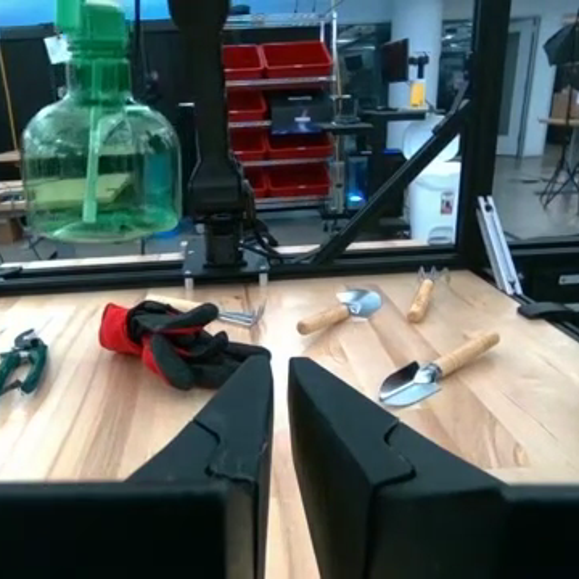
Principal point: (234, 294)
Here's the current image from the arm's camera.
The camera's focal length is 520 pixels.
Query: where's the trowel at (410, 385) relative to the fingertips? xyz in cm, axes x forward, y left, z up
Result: (34.7, -14.5, -6.1)
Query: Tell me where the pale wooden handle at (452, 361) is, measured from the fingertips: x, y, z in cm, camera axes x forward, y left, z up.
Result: (37.1, -19.2, -4.2)
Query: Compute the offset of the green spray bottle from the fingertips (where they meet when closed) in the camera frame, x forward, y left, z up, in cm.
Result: (15.5, 7.9, 9.7)
